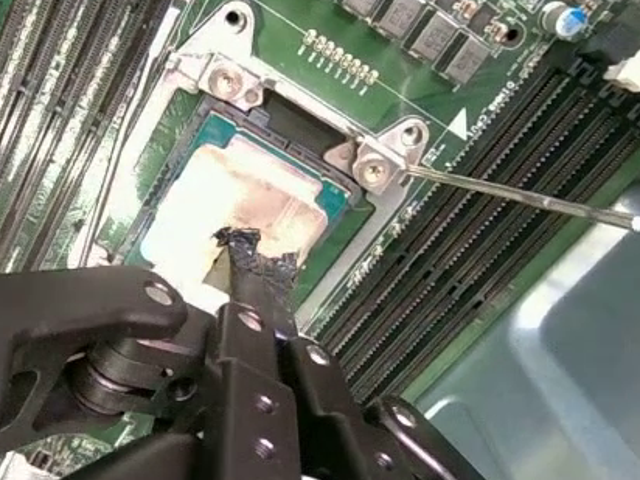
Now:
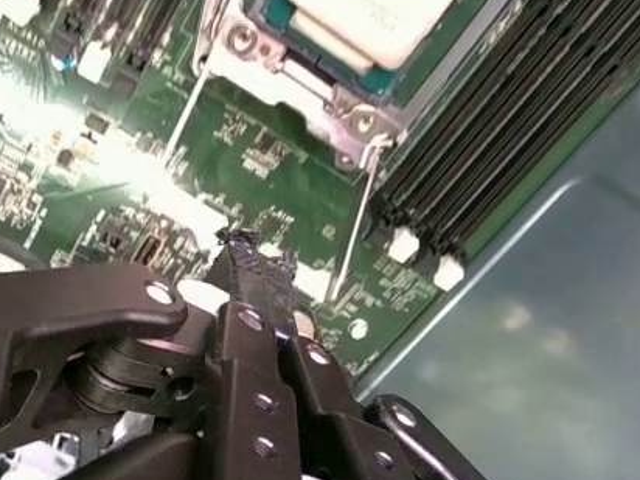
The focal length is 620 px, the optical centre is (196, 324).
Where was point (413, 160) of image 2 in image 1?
hidden
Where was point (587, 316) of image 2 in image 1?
out of view
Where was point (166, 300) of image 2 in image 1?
on the gripper
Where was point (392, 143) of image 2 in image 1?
hidden
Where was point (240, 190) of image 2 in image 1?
hidden
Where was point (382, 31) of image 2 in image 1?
hidden
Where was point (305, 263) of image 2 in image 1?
hidden
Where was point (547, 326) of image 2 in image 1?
out of view
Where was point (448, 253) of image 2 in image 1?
hidden
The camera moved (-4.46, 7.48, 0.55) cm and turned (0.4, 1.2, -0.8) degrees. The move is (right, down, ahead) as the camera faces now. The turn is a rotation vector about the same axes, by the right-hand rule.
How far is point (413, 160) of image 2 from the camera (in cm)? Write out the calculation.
Match in image 1: hidden, so can't triangulate
Estimated depth ≈ 20.3 cm
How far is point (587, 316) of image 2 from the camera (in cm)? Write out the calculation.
Match in image 1: out of view, so can't triangulate
Estimated depth ≈ 17.1 cm
